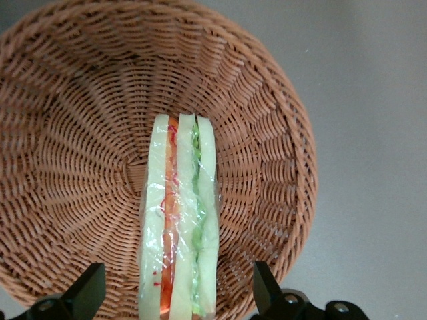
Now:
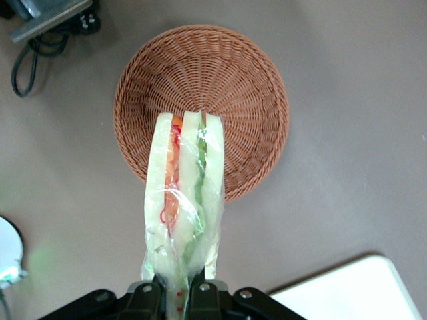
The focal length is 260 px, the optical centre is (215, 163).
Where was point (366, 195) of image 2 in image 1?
out of view
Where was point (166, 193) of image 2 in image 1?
moved
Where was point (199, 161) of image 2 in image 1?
moved
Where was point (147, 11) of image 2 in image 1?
out of view
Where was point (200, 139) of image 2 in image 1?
moved
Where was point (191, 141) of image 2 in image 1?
moved
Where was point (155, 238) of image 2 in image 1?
moved
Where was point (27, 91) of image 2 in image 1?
out of view
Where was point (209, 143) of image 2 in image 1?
moved
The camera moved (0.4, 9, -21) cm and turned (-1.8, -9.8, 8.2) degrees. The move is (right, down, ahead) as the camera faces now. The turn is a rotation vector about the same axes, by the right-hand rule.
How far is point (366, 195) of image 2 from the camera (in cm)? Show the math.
Match in image 1: out of view, so can't triangulate
Depth ≈ 46.3 cm
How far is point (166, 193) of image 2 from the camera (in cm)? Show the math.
Match in image 1: it moved, so can't triangulate
Depth ≈ 13.7 cm
